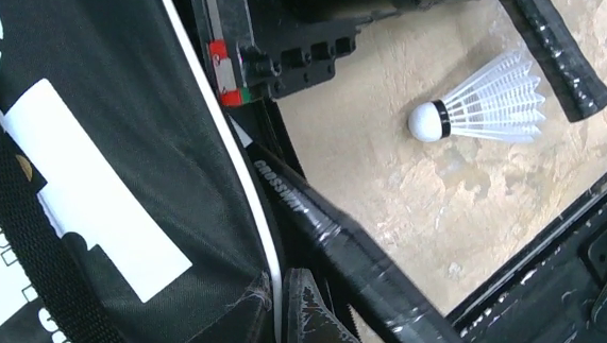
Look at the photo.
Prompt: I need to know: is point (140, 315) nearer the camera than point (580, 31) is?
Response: yes

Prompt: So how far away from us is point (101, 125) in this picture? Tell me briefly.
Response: Point (101, 125) appears at a camera distance of 175 mm.

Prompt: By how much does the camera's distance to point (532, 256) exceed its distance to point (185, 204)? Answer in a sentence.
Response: The offset in depth of point (532, 256) relative to point (185, 204) is 169 mm.

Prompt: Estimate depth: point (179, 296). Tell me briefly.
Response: The camera sees point (179, 296) at a depth of 170 mm.

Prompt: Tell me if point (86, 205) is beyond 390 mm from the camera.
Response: no

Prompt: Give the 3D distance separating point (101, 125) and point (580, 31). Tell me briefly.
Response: The estimated distance from point (580, 31) to point (101, 125) is 359 mm.

